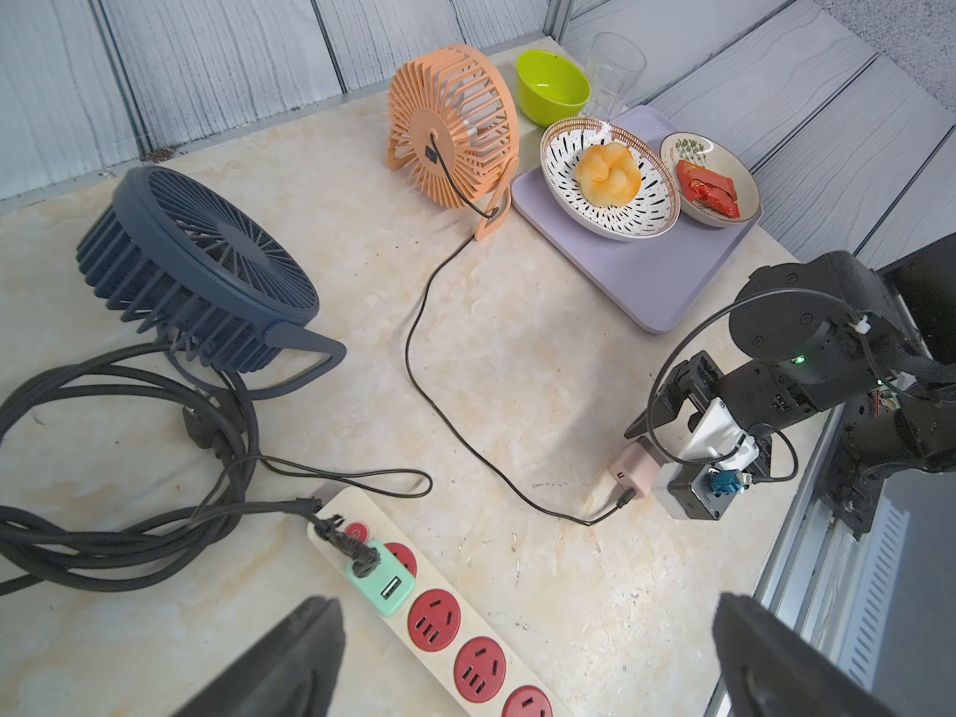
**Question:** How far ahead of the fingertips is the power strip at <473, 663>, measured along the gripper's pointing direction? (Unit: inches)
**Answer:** Something like 4.0 inches.

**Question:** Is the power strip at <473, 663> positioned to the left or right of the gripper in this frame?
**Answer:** It's left for the power strip at <473, 663>.

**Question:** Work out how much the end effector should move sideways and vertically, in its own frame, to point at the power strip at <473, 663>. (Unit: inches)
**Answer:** Move 1.2 inches left and 7.9 inches down.

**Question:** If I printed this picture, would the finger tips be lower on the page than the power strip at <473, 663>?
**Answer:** No.

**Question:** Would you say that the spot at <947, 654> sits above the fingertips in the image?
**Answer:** No.

